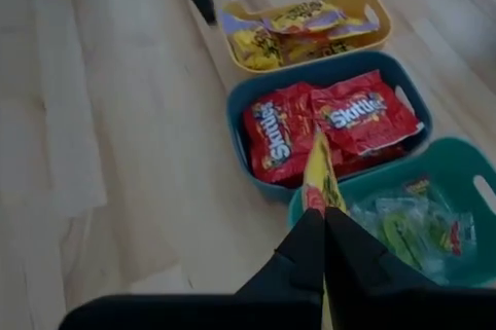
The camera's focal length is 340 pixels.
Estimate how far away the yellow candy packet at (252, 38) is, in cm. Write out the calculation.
True size ≈ 3.7 cm
Endpoints: (232, 48), (268, 32)
Apparent size = √((268 − 232)² + (48 − 32)²) = 39 px
Distance from the camera = focal length × true size / apparent size = 340 × 3.7 / 39 = 32.3 cm
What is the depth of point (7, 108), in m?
0.35
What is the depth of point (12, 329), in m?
0.26
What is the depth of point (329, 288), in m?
0.09
